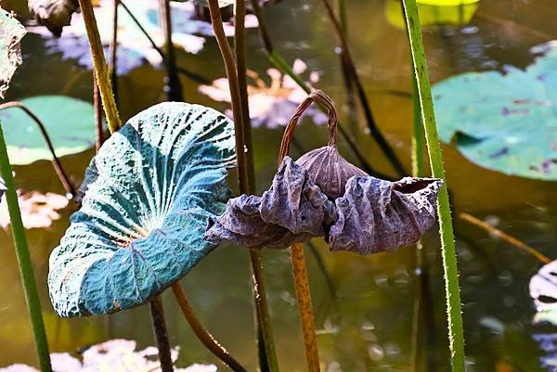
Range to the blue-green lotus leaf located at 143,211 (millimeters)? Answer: 1280 millimeters from the camera.
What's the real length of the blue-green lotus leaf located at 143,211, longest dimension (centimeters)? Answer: Best guess, 27.0 centimeters.
